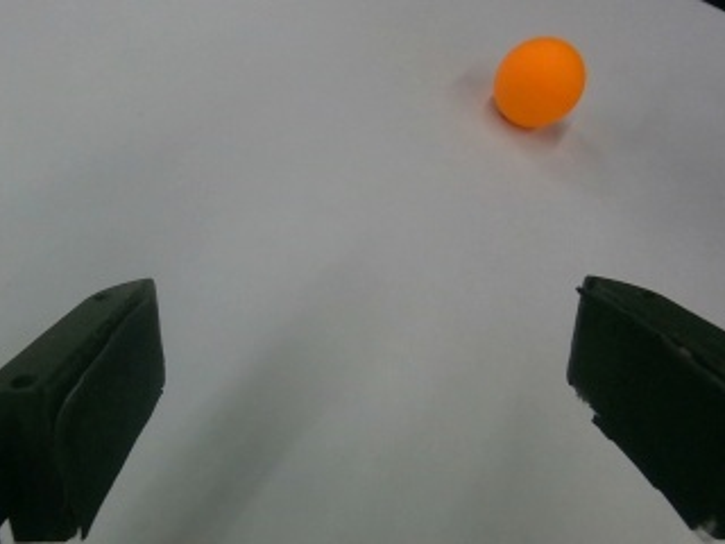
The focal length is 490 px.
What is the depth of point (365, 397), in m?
0.159
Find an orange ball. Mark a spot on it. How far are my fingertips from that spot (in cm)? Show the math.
Where the fingertips would meet: at (359, 304), depth ~ 11.4 cm
Orange ball: at (542, 73), depth ~ 21.5 cm
Ahead = object depth - fingertip depth = 21.5 - 11.4 = 10.1 cm
Right of the fingertips ~ 8.9 cm
Down from the fingertips ~ -9.5 cm
Total distance = sqrt(ahead**2 + right**2 + down**2) = sqrt(10.1**2 + 8.9**2 + (-9.5)**2) = 16.5 cm
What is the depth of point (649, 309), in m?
0.072
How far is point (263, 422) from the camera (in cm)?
14.9
